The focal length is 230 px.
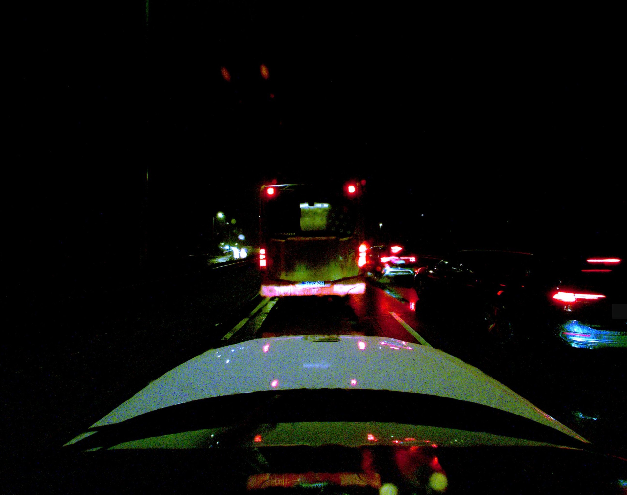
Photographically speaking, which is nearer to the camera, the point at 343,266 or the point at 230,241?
the point at 343,266

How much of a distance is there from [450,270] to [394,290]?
119 inches

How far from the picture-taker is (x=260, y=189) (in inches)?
218

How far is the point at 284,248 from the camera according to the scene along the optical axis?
5.54 m

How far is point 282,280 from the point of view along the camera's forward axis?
217 inches

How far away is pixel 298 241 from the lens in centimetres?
550

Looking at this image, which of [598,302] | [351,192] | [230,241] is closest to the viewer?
[598,302]

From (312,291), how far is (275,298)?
0.87 metres

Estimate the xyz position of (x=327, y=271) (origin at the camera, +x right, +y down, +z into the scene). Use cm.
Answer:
(23, 58, 549)

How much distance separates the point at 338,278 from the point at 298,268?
0.94 meters

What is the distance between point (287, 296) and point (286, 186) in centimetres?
255

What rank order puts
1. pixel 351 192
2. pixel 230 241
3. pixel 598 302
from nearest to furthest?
pixel 598 302, pixel 351 192, pixel 230 241

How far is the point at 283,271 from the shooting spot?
5.50 m

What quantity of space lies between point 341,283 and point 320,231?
130cm

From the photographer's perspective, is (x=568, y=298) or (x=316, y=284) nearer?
(x=568, y=298)

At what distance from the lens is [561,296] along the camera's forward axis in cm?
294

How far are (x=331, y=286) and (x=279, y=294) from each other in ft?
4.06

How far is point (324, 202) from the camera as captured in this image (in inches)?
217

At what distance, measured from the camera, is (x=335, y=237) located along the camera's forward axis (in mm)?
5502

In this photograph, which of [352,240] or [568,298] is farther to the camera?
[352,240]

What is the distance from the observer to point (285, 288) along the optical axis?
5.51 m

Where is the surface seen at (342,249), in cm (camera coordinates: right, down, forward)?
(58, 7, 549)

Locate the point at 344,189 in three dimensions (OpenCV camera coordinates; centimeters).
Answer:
(63, -132, 553)
